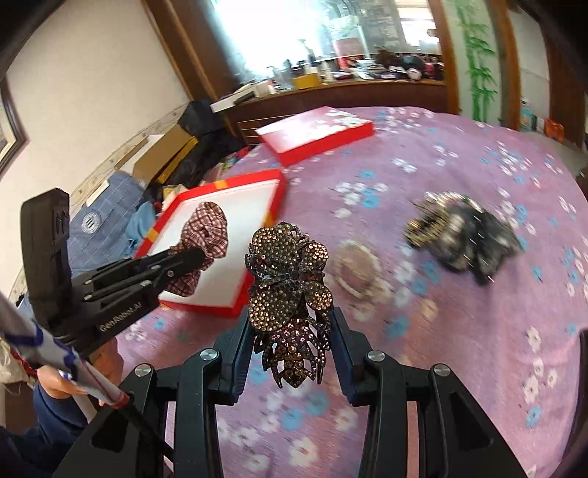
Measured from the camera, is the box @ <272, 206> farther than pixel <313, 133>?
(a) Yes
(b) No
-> (b) No
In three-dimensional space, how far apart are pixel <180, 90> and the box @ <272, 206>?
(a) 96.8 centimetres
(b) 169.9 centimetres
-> (b) 169.9 centimetres
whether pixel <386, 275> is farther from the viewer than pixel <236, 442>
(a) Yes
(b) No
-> (a) Yes
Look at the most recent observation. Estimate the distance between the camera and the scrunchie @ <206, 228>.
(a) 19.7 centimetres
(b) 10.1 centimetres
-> (a) 19.7 centimetres
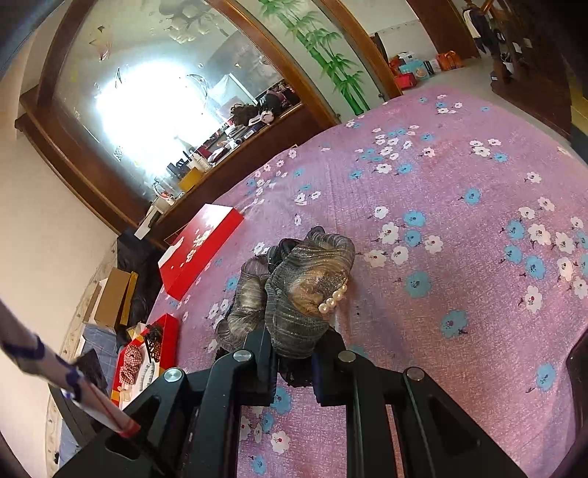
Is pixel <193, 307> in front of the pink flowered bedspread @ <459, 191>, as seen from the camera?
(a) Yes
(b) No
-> (b) No
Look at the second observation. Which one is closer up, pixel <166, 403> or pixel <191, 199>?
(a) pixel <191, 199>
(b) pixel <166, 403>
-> (b) pixel <166, 403>
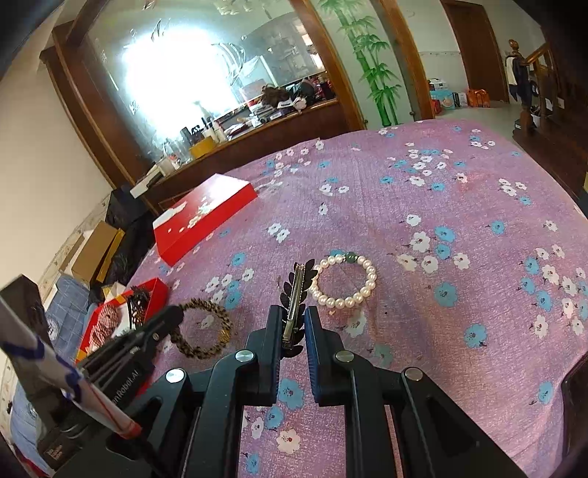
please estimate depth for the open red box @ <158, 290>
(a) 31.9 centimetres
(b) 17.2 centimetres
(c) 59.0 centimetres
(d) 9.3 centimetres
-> (a) 31.9 centimetres
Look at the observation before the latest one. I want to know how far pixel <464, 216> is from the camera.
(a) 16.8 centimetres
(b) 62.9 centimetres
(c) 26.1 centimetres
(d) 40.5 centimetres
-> (a) 16.8 centimetres
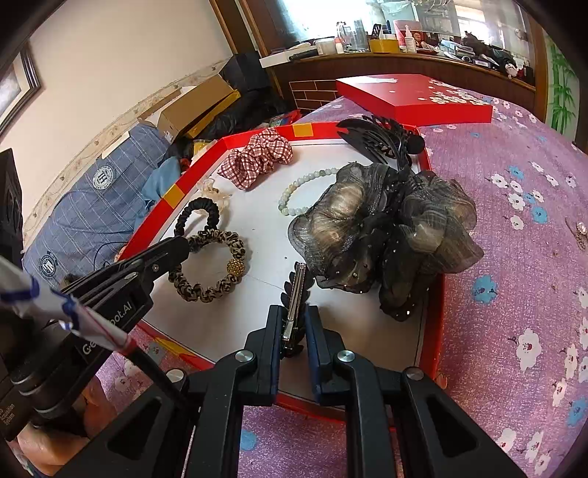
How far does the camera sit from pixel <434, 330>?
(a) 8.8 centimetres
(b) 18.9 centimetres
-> (a) 8.8 centimetres
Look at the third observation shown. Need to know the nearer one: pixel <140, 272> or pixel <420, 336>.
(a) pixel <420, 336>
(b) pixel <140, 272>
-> (a) pixel <420, 336>
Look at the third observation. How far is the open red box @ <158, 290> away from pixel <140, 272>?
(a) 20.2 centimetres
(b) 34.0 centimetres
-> (a) 20.2 centimetres
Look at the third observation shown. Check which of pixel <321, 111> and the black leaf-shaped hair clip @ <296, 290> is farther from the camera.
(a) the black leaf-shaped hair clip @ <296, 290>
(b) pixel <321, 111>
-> (b) pixel <321, 111>
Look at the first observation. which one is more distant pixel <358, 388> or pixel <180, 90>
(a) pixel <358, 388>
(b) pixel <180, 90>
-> (b) pixel <180, 90>
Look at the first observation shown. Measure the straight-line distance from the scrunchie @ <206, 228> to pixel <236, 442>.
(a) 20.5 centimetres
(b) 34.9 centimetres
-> (a) 20.5 centimetres
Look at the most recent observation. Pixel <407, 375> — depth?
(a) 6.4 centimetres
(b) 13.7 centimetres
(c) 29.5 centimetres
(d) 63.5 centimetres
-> (a) 6.4 centimetres
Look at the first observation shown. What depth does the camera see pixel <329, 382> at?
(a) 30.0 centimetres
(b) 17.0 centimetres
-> (b) 17.0 centimetres
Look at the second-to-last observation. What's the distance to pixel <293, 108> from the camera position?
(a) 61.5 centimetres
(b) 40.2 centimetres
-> (a) 61.5 centimetres
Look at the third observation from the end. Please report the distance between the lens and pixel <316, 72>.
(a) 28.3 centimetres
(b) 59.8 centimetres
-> (b) 59.8 centimetres
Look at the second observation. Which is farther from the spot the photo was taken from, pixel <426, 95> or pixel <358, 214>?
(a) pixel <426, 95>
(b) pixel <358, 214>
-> (a) pixel <426, 95>
